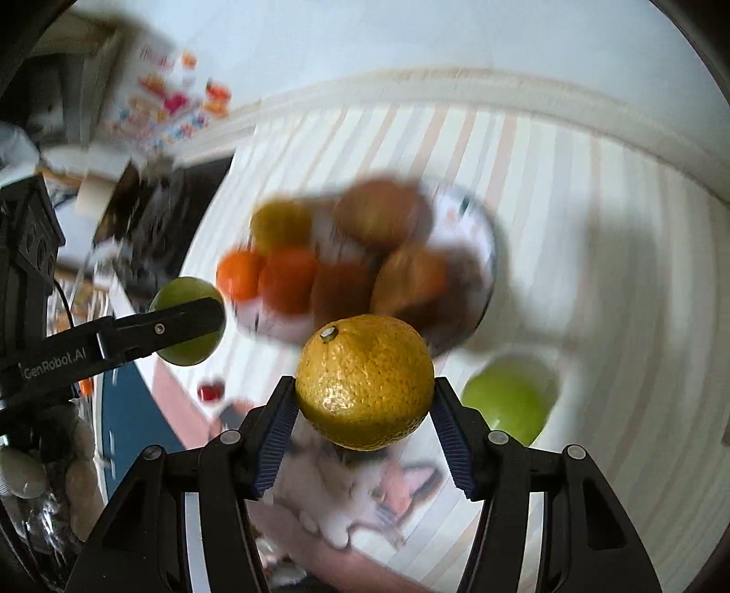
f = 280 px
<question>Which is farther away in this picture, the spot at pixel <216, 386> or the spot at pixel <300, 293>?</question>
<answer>spot at pixel <216, 386></answer>
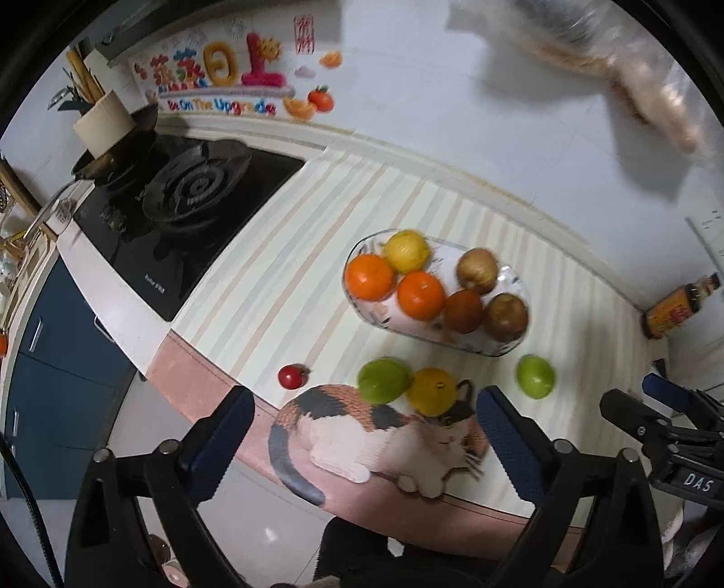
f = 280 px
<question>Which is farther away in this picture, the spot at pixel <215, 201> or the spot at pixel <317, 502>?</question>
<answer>spot at pixel <215, 201></answer>
